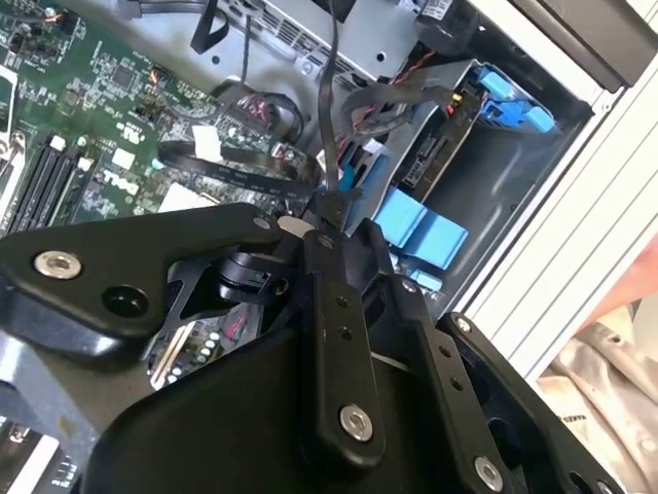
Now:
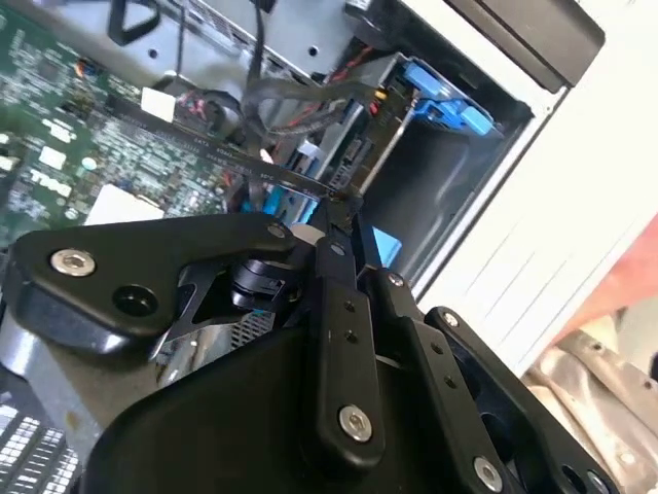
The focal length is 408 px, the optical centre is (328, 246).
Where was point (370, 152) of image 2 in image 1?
[442, 149]
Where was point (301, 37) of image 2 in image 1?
[371, 44]
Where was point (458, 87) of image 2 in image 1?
[523, 89]
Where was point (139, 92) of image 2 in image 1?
[204, 96]
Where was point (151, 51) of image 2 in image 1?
[214, 58]
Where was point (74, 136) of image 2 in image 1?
[143, 138]
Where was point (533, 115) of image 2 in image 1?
[593, 113]
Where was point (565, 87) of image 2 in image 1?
[623, 87]
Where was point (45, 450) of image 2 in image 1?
hidden
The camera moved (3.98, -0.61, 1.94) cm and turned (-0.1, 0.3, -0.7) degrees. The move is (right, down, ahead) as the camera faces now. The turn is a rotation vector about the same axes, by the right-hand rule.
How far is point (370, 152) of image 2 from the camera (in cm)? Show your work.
In image 1: (442, 149)
Lens distortion: small
Corrected for the turn = (442, 149) rotated by (0.1, -0.3, 0.7) degrees = (441, 150)
Parallax in x = 441 − 370 = 71 px
Pixels from centre = 441 − 328 = 113 px
Depth = (focal length × move right − pixels from centre × move ahead) / parallax = (408 × 3.98 − 113 × 1.94) / 71 = (1623.84 − 219.22) / 71 = 1404.62 / 71 = 19.8 cm
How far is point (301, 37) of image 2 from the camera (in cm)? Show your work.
In image 1: (371, 44)
Lens distortion: small
Corrected for the turn = (371, 44) rotated by (0.1, -0.3, 0.7) degrees = (371, 44)
Parallax in x = 371 − 301 = 70 px
Pixels from centre = 371 − 328 = 43 px
Depth = (focal length × move right − pixels from centre × move ahead) / parallax = (408 × 3.98 − 43 × 1.94) / 70 = (1623.84 − 83.42) / 70 = 1540.42 / 70 = 22.0 cm
